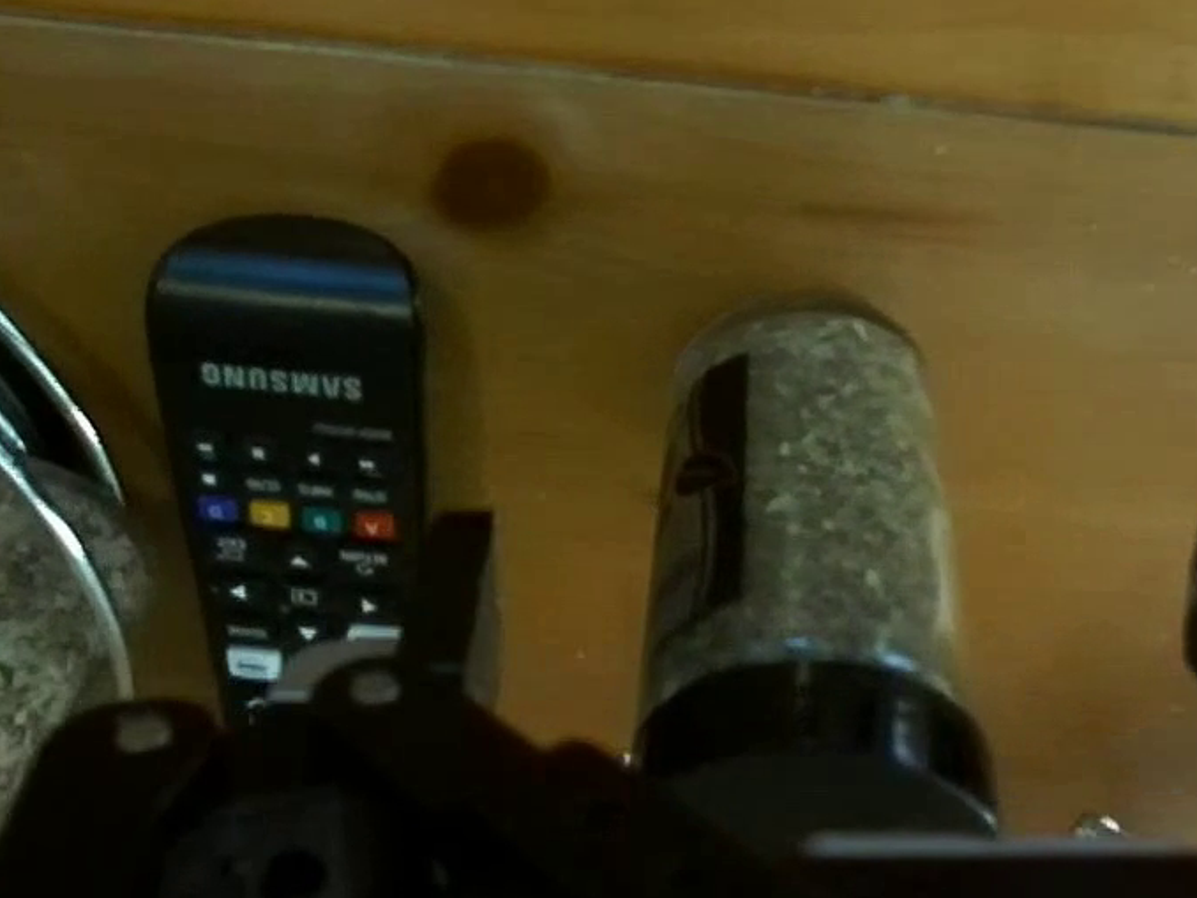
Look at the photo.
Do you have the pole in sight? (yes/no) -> No
